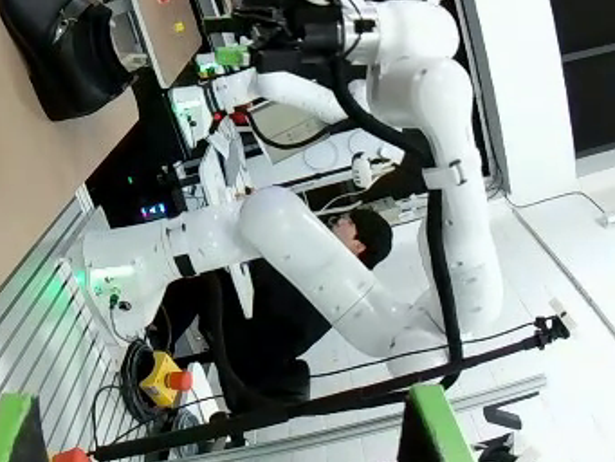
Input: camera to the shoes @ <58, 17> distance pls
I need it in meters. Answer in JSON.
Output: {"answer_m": 0.7}
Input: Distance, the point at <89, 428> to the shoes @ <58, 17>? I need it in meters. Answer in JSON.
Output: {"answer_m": 0.6}
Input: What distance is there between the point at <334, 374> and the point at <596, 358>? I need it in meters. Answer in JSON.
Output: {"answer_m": 1.2}
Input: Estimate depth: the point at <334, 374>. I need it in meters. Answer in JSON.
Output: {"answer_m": 2.9}
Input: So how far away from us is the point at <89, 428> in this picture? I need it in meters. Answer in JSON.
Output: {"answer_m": 0.9}
